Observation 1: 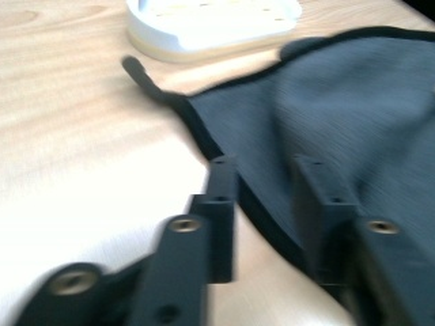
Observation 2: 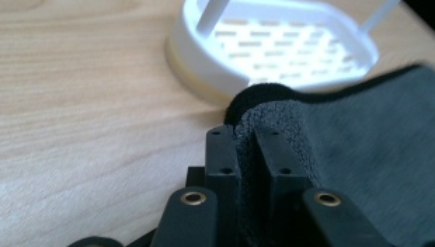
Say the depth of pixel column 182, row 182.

12 cm

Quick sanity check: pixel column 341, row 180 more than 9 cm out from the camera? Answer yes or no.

yes

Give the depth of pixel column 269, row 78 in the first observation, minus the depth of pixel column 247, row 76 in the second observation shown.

9 cm

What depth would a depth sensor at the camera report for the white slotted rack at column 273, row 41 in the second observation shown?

20 cm

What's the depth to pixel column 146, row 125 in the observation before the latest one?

19 cm

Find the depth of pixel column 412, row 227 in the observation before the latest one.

18 cm

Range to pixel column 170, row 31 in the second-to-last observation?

21 cm

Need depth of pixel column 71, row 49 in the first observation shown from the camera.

21 cm

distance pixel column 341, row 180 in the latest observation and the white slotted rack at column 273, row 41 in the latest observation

10 cm

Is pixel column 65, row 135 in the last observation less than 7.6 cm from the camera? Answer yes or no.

no

